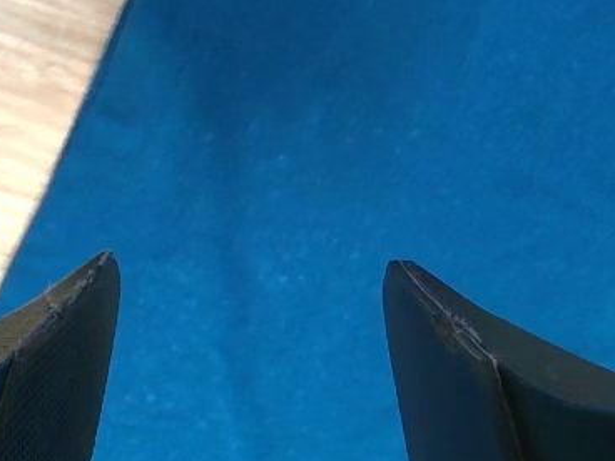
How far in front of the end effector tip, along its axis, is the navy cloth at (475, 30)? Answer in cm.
It's 7.1 cm.

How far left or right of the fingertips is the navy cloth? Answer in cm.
Maybe 6.2 cm right.

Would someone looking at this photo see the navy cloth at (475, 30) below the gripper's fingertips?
No.

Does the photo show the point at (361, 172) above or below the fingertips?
In the photo, the point at (361, 172) is above the fingertips.

